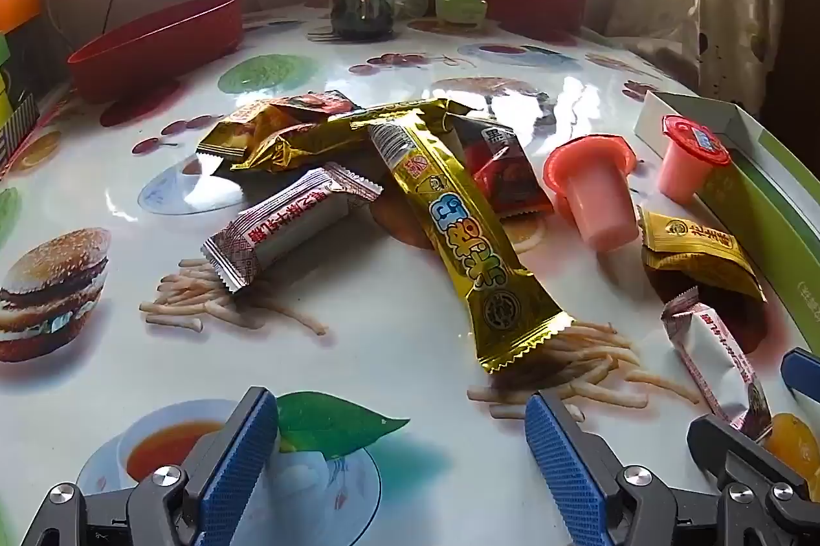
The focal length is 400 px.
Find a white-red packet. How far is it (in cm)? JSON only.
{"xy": [270, 229], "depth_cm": 14.7}
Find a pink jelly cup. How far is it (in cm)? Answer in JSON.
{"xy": [586, 171], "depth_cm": 15.3}
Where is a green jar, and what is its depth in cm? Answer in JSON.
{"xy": [460, 1], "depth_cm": 35.3}
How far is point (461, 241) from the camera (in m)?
0.137
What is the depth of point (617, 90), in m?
0.291
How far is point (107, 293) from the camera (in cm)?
14.8
